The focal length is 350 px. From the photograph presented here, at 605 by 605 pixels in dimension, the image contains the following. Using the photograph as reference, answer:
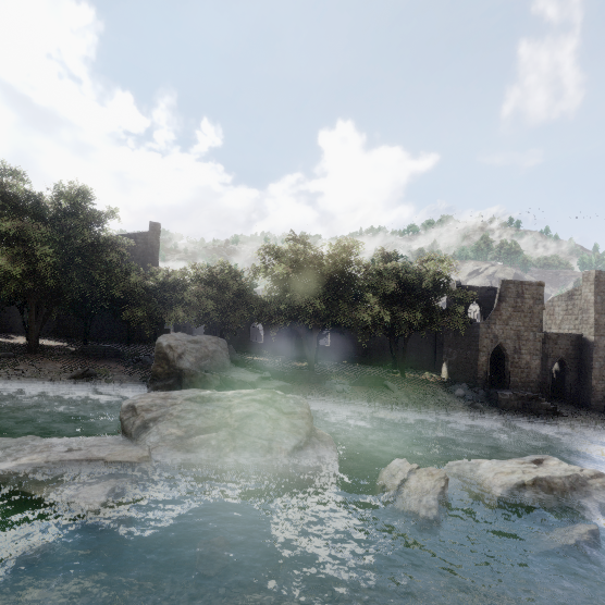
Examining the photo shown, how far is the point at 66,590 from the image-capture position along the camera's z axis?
7226 mm

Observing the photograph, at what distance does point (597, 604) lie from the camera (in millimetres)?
8739

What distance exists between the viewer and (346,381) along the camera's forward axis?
2820 centimetres

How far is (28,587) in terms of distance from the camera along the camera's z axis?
285 inches

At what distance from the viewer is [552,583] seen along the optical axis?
9.41 m

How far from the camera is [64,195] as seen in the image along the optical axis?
22.4 m

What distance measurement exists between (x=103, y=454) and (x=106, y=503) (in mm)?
2017

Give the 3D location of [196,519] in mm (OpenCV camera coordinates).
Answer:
(-3339, 6850, 10612)

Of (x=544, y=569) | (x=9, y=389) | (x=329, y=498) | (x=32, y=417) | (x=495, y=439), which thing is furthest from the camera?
(x=495, y=439)

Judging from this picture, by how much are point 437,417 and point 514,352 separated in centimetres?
1210

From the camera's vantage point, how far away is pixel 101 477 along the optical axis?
1002 cm

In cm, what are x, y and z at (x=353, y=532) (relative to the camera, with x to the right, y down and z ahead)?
(159, 736, 1088)

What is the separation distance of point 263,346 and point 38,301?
2370 cm

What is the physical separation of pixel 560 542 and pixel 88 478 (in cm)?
1453

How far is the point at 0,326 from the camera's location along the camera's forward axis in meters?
33.8

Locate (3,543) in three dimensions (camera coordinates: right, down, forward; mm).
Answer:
(-7298, 5913, 8101)

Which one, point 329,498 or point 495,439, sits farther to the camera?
point 495,439

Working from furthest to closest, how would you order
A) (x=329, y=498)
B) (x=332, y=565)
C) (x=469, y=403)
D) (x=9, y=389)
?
(x=469, y=403) → (x=9, y=389) → (x=329, y=498) → (x=332, y=565)

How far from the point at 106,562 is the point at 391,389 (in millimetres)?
23521

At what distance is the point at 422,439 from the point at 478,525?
8806 millimetres

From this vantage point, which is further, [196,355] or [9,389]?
[196,355]

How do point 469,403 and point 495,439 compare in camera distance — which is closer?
point 495,439

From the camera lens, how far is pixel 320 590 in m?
8.19
